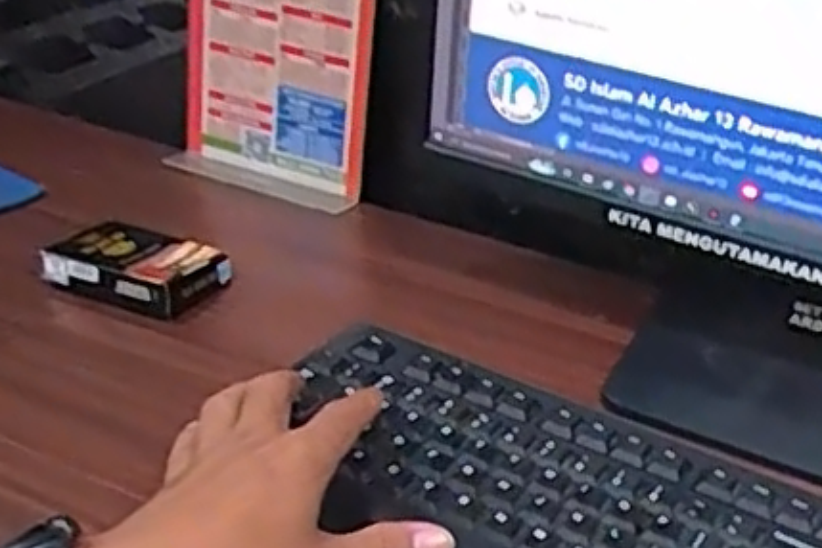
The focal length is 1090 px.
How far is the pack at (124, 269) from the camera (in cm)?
66.0
